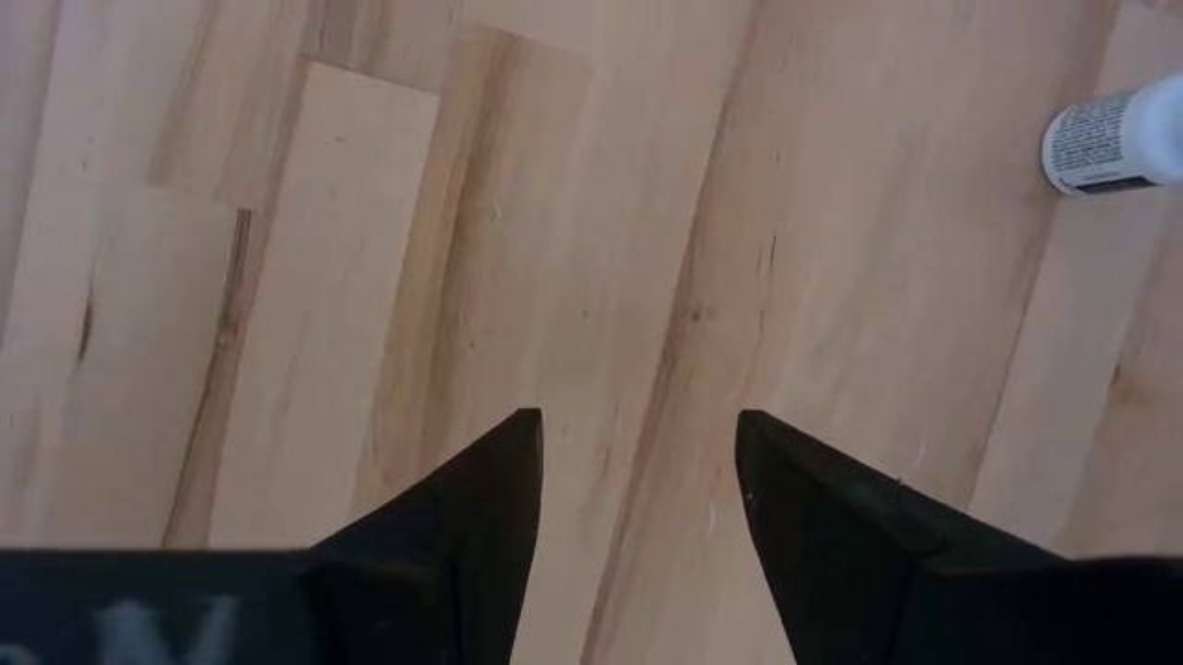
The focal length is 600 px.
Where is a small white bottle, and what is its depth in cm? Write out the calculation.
Location: (1115, 135)
Opposite edges: (1109, 96), (1121, 190)
Apparent size = √((1121 − 1109)² + (190 − 96)²) = 95 px
Real size ≈ 3.2 cm
Depth = focal length × real size ÷ apparent size = 600 × 3.2 ÷ 95 = 20.2 cm
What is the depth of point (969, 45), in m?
0.217
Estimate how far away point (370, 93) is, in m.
0.192
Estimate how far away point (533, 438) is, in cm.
9.4
